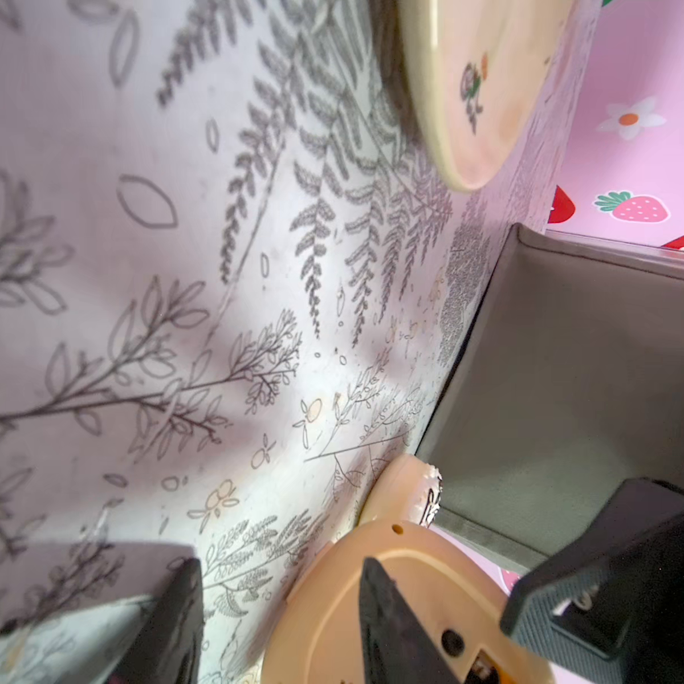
Q1. Where does the yellow plate at (478, 46) lie vertically with respect to the gripper's line of approach, according to the wrist camera? Answer in a sentence.
A1. On the wrist cam picture, the yellow plate at (478, 46) is away from where the fingers aim, vertically, by 11.1 centimeters up.

Q2. How far does the hand have to reach forward to get level with the yellow plate at (478, 46)? Answer in a sentence.
A2. In the pointing direction, the distance still to close between the jaws and the yellow plate at (478, 46) is 6.3 centimeters.

Q3. Figure out whether the yellow plate at (478, 46) lies left or right of the hand. Answer in a sentence.
A3. To reach the yellow plate at (478, 46), the hand has to go right.

